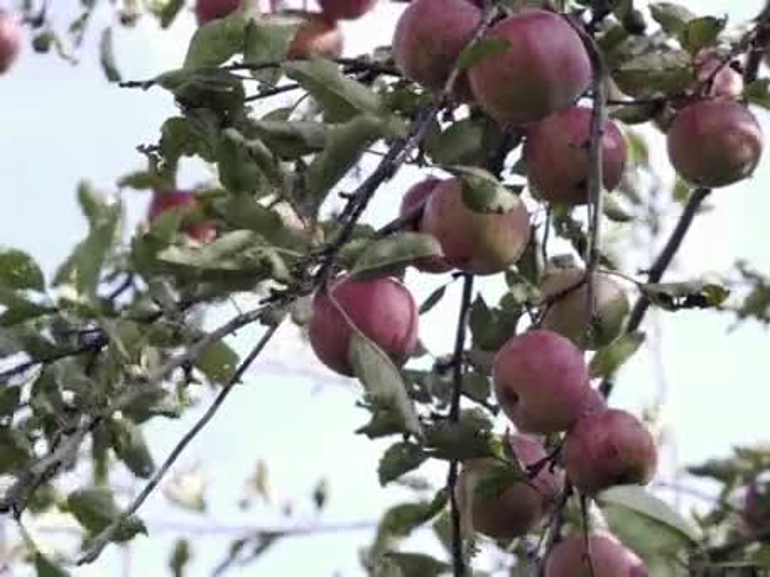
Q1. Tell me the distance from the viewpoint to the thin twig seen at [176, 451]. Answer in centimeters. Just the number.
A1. 145.2

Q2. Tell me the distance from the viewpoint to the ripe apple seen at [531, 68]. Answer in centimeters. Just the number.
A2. 155.6

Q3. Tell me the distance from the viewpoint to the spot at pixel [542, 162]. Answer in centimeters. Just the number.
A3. 164.5

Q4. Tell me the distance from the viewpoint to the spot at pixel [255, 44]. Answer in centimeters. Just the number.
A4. 160.0

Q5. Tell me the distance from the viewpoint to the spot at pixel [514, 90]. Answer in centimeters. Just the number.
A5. 158.1

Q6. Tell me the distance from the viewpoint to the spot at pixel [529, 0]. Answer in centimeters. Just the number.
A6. 167.0

